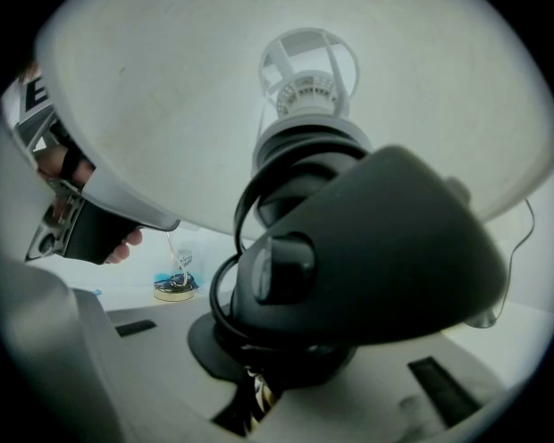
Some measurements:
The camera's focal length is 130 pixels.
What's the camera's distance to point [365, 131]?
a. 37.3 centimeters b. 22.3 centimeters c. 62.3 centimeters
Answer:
a. 37.3 centimeters
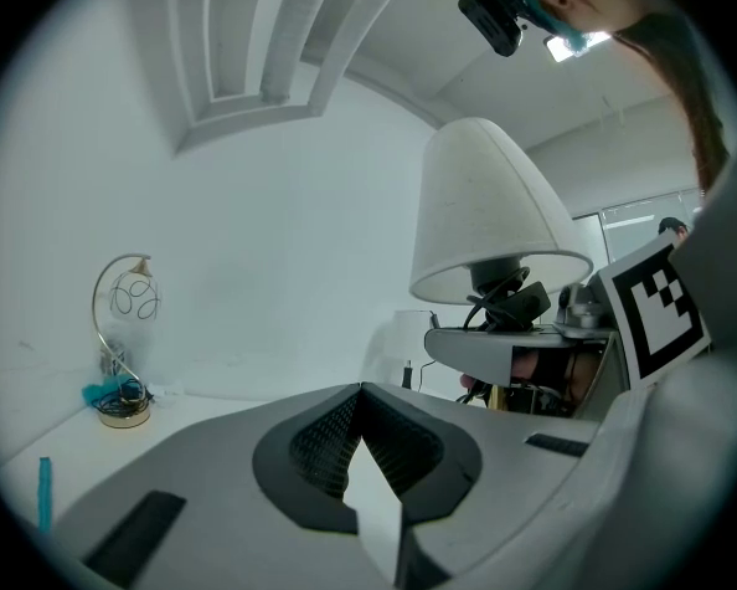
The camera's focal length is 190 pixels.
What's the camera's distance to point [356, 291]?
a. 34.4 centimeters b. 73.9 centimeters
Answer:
b. 73.9 centimeters
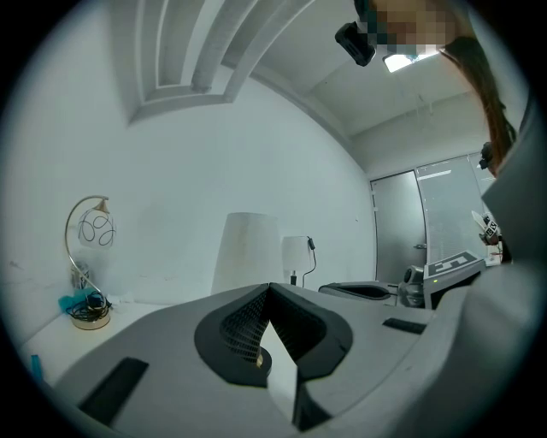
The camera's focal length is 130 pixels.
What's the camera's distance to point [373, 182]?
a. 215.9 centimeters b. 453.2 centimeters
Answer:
a. 215.9 centimeters
